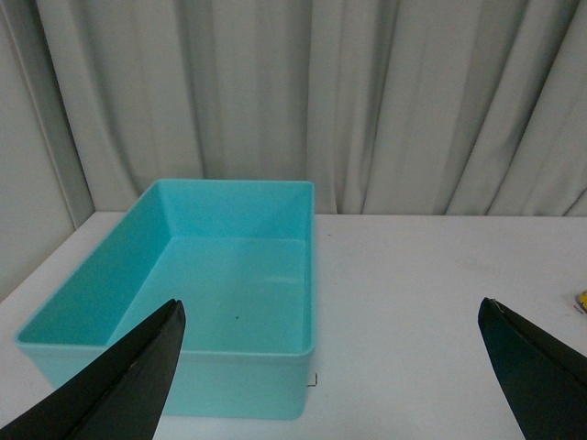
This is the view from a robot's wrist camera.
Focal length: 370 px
What distance is the toy at 581,299 from the camera at?
approximately 0.471m
Of point 467,64 and point 437,368, which sits deeper in the scene?
point 467,64
How far from the camera would you say point 333,169 is?
approximately 0.585m
Looking at this photo, is point 334,66 or point 392,405 farther from where the picture was taken?
point 334,66
Check: point 205,135 nearer than 0.24m to camera?
nope
Could you estimate how far point 440,201 is from the camera?
approximately 0.631m
